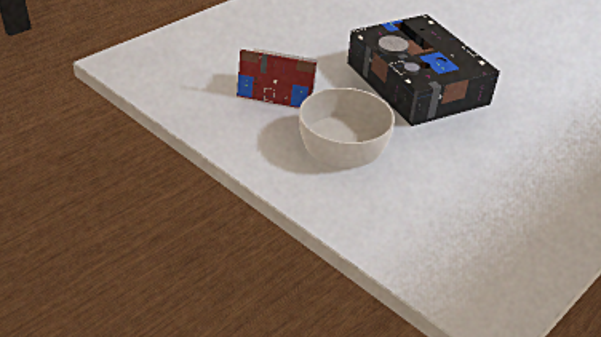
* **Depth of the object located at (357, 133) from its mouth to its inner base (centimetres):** 4.7
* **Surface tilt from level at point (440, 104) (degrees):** 90
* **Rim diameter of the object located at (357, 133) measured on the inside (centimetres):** 13.6
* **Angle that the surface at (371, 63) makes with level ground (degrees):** 89
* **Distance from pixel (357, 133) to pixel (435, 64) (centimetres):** 18.2
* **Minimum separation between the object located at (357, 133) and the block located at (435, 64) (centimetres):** 5.0
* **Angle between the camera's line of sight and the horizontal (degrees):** 40
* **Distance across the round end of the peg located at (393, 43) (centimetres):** 5.0
